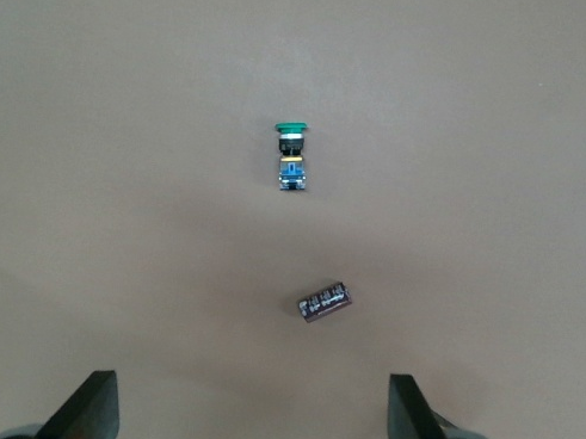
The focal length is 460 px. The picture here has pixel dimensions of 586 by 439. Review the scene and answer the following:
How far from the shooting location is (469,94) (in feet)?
1.813

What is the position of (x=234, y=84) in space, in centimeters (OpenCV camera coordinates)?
(-7.1, -16.4, 55.7)

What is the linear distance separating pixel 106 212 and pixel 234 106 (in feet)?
0.695

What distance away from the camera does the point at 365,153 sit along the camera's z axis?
1.856 feet

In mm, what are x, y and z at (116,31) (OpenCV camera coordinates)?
(-213, -227, 551)

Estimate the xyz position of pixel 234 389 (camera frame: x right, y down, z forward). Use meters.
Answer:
(-0.078, 0.228, 0.618)

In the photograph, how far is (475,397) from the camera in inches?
24.06

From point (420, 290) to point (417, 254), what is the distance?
47mm

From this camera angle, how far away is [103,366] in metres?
0.618

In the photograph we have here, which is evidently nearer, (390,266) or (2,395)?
(390,266)

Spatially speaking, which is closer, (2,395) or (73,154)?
(73,154)

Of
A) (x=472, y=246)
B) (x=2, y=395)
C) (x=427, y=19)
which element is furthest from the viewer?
(x=2, y=395)

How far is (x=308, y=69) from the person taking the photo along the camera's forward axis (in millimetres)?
553

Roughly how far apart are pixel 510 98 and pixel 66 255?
58.9cm

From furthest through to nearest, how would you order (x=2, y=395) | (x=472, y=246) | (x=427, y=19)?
1. (x=2, y=395)
2. (x=472, y=246)
3. (x=427, y=19)

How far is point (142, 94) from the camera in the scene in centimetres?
56.2

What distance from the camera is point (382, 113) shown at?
21.98 inches

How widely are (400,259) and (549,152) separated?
8.75 inches

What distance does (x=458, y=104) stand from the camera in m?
0.555

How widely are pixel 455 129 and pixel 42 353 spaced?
61.2 centimetres

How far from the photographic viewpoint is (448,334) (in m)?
0.599

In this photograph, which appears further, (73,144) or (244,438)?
(244,438)

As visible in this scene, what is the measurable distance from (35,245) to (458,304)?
553 millimetres
